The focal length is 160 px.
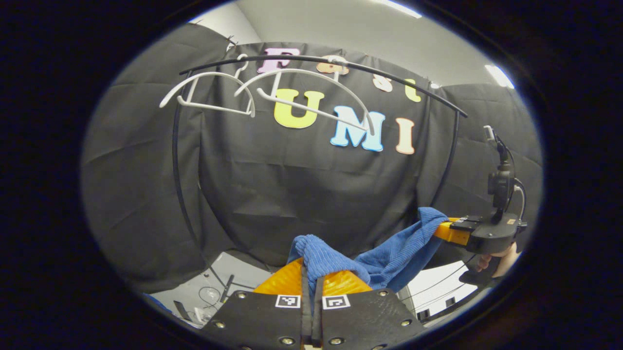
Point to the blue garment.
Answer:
(390, 257)

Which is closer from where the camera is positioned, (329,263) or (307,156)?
(329,263)

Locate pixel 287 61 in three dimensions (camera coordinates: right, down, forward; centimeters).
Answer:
(-18.2, -100.0, 85.8)

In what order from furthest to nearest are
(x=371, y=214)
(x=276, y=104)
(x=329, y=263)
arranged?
(x=371, y=214)
(x=276, y=104)
(x=329, y=263)

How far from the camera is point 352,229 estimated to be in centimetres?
124.3

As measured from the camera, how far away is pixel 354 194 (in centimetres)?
115.0

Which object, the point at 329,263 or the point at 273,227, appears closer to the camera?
the point at 329,263

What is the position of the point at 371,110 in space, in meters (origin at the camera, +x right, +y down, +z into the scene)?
(0.448, -0.572, 1.012)

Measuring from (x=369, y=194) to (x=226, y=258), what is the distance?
53.75 inches

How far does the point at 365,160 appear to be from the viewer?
1.09 m

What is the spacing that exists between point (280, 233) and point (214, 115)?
114.3 centimetres

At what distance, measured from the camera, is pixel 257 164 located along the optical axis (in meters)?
1.04

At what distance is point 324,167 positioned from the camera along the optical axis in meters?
1.09

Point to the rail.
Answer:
(373, 71)

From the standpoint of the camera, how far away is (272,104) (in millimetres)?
936

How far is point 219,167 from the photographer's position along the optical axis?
1002mm

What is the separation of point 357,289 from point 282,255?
1.38 metres

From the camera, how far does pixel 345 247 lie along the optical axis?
4.280ft
